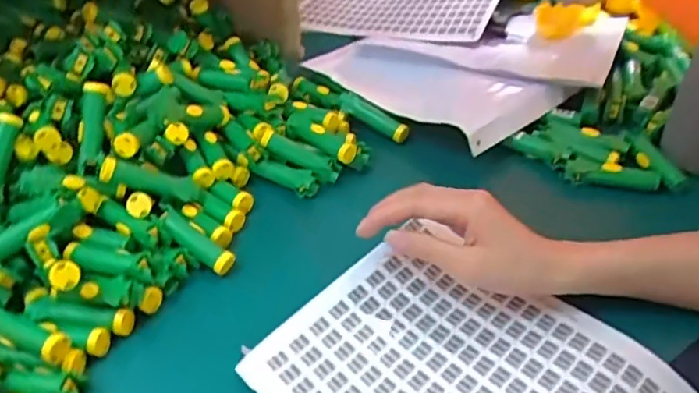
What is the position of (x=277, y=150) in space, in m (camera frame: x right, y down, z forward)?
(-0.069, -0.043, 0.557)

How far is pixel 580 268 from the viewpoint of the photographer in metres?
0.414

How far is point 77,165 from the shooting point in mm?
506

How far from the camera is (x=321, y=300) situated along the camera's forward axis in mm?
440

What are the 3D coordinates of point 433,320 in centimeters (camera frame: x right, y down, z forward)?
(6.3, 9.3, 43.7)

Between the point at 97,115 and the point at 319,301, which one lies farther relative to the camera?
the point at 97,115

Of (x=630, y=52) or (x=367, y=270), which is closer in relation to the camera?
(x=367, y=270)

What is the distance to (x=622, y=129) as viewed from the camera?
0.563 meters

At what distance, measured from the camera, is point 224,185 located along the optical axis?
0.538 m

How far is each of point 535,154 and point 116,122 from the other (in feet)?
1.261

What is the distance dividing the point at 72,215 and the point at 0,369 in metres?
0.122

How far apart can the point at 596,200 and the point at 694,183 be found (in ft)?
0.270

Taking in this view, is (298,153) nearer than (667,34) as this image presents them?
Yes

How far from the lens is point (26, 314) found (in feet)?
1.453

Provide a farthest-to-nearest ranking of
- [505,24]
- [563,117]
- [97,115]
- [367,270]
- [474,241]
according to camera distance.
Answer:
[505,24] → [563,117] → [97,115] → [367,270] → [474,241]

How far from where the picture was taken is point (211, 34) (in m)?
0.656

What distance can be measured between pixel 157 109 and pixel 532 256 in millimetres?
337

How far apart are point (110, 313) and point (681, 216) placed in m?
0.492

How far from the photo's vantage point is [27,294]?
1.500ft

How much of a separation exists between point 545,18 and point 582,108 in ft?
0.523

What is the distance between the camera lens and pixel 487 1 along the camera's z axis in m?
0.752

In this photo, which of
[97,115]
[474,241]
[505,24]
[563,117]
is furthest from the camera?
[505,24]

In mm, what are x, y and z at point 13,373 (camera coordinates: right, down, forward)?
(-232, 123, 405)
